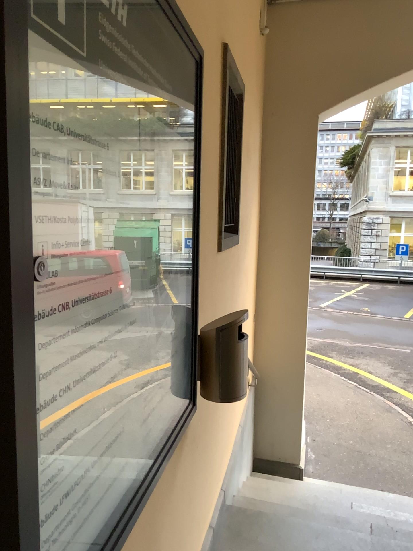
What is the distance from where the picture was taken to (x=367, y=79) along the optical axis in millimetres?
3682

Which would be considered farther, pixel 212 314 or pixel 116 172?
pixel 212 314

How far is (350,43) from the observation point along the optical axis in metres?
3.69

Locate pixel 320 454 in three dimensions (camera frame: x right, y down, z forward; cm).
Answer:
(118, 189, 466)

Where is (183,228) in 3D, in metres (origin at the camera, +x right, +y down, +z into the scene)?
(-0.07, -0.12, 1.33)

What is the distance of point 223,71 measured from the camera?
1.90 m

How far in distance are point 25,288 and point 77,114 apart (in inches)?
12.0

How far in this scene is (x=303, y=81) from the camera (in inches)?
151

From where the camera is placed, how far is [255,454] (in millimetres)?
4164

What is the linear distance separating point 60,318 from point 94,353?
14cm

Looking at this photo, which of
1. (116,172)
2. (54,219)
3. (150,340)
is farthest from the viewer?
(150,340)

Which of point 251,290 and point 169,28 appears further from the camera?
point 251,290

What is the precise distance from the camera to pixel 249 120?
2891 mm

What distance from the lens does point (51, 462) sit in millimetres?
647

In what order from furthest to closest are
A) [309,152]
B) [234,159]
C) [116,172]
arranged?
[309,152]
[234,159]
[116,172]

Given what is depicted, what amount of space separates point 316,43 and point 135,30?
331 centimetres

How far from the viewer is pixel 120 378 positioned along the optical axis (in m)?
0.90

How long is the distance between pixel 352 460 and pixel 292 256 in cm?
227

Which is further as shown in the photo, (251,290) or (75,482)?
(251,290)

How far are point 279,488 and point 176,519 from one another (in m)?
1.98

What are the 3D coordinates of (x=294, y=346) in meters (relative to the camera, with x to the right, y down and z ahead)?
(0.80, 0.70, 4.11)

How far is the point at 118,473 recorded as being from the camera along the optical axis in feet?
2.98

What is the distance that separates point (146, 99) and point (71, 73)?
0.35m
